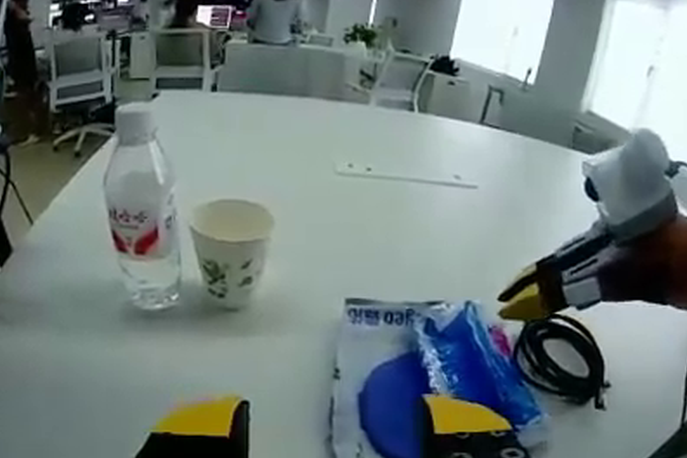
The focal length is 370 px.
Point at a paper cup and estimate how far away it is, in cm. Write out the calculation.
Location: (231, 228)
Opposite edges: (232, 200), (232, 307)
Apparent span = 307 - 200 = 107 px
True span ≈ 9.6 cm
Depth = focal length × true span / apparent span = 370 × 9.6 / 107 = 33.2 cm
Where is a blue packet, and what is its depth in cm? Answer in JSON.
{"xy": [467, 370], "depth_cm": 26.7}
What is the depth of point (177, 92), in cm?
100.7
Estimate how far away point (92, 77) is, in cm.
218.9
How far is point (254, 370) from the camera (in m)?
0.270
